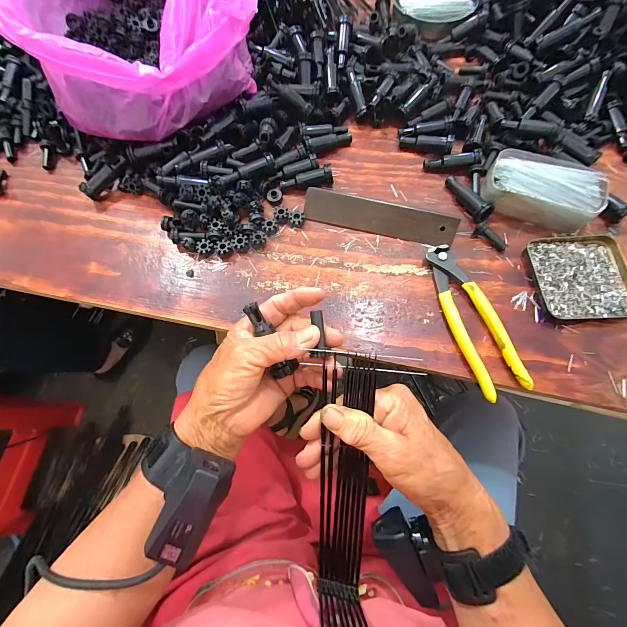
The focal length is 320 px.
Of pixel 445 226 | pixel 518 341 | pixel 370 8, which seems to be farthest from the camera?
pixel 370 8

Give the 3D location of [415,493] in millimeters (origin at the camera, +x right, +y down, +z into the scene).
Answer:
(71, 125, 223)

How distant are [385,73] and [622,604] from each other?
1.315 metres

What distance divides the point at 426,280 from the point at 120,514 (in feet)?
1.137

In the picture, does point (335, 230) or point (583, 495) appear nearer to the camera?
point (335, 230)

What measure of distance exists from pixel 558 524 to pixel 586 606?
0.180 metres

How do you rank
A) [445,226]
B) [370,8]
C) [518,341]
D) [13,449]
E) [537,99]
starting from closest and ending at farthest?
1. [518,341]
2. [445,226]
3. [537,99]
4. [370,8]
5. [13,449]

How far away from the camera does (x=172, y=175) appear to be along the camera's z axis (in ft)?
1.255

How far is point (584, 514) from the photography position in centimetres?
88.7

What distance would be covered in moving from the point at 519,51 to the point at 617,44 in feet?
0.350

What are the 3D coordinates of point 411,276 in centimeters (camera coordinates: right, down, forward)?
(11.0, -4.2, 36.0)

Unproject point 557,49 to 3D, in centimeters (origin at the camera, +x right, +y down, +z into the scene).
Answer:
(32.2, -34.7, 42.2)

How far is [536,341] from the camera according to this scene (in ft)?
1.073

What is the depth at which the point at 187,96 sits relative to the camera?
37.0 centimetres

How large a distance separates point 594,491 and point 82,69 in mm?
1398

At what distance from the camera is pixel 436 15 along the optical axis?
474 mm

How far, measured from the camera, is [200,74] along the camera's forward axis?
1.177 ft

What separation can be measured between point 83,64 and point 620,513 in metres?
1.465

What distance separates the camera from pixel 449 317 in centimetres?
33.3

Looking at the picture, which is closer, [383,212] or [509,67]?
[383,212]

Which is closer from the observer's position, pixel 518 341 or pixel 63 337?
pixel 518 341

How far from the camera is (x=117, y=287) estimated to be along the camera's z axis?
0.367 metres

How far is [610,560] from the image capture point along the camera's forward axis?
85.4 cm
